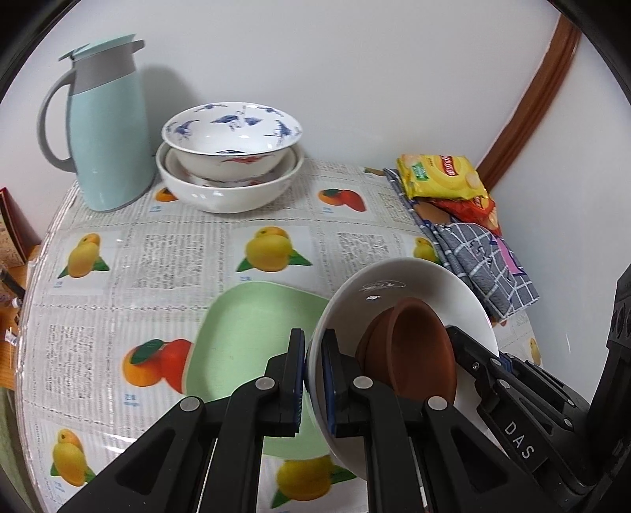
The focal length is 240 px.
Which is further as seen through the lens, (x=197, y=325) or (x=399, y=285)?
(x=197, y=325)

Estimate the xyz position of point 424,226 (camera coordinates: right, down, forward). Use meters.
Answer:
(0.203, -0.086, 0.397)

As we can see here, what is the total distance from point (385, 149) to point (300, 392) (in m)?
0.517

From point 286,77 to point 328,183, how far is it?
0.661 ft

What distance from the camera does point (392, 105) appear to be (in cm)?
37.0

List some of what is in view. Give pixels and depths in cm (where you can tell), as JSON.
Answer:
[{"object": "fruit-printed tablecloth", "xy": [165, 252], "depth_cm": 24.0}, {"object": "white wall", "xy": [355, 59]}, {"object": "blue-patterned bowl", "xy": [232, 130], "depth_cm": 31.5}, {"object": "mint thermos jug", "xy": [106, 130]}, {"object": "larger white bowl", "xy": [228, 189], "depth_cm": 22.6}, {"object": "pale green square plate", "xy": [244, 335], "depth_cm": 20.9}]

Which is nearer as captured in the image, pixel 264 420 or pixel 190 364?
pixel 264 420

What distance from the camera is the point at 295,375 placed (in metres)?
0.082

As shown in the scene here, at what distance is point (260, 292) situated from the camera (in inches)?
8.54

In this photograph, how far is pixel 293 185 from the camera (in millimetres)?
364

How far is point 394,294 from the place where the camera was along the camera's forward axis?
0.141 metres

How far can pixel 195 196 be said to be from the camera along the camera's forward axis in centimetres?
23.1

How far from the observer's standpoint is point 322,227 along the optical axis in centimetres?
32.3

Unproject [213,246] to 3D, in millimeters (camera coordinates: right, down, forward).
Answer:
(-112, -32, 262)

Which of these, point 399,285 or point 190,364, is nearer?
point 399,285

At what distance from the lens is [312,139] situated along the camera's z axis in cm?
40.5

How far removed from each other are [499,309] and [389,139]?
389 mm

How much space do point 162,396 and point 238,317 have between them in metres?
0.106
